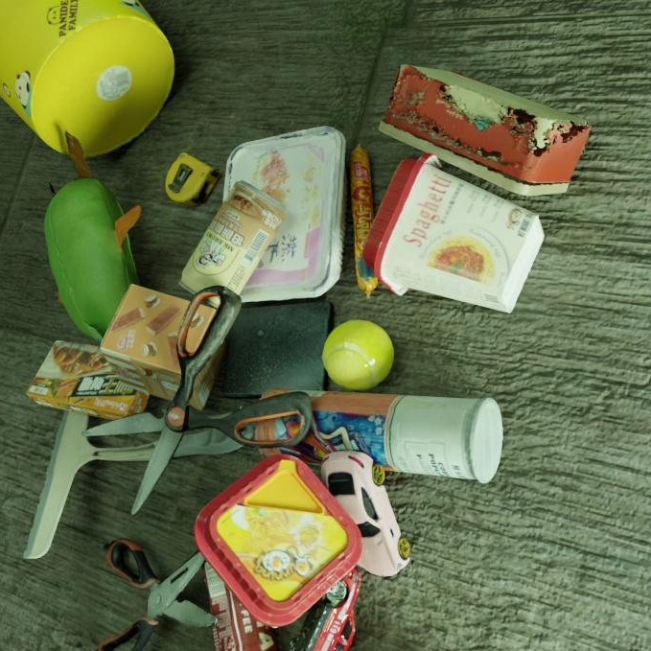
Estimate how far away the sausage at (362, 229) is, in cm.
86.6
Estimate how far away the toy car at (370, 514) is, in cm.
75.9
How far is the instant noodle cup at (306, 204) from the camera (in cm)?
88.9
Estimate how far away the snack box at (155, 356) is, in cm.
88.7
